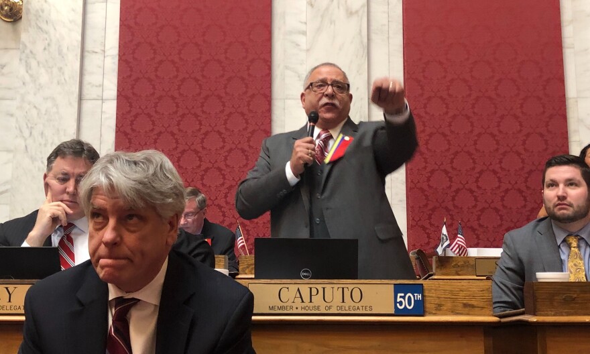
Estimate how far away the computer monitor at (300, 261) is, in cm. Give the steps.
Edge pixels: (253, 258), (357, 258)
Physical span ≈ 36.8 cm
Span in the image = 357 − 253 = 104 px
Focal length ≈ 670 px
Depth = focal length × physical span / span in the image = 670 × 36.8 / 104 = 237.1 cm
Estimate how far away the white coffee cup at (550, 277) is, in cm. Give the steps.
Edge pixels: (535, 276), (569, 276)
Physical span ≈ 12.6 cm
Span in the image = 569 − 535 = 34 px
Depth = focal length × physical span / span in the image = 670 × 12.6 / 34 = 248.3 cm
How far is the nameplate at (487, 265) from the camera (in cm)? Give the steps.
Edge pixels: (475, 265), (497, 265)
Physical span ≈ 14.6 cm
Span in the image = 497 − 475 = 22 px
Depth = focal length × physical span / span in the image = 670 × 14.6 / 22 = 444.6 cm
